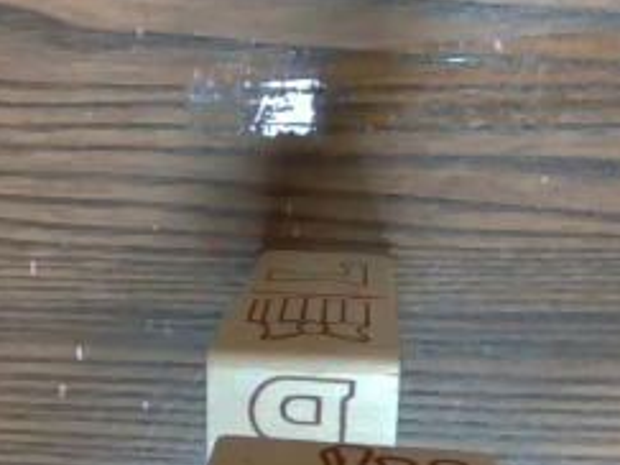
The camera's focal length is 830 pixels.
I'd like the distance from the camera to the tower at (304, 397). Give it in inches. 5.0 in
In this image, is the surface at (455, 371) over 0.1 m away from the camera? yes
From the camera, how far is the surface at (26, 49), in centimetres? 18.0 cm
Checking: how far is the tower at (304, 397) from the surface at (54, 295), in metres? 0.088 m
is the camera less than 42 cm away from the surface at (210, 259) yes
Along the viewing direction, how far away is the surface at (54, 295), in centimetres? 19.2 cm
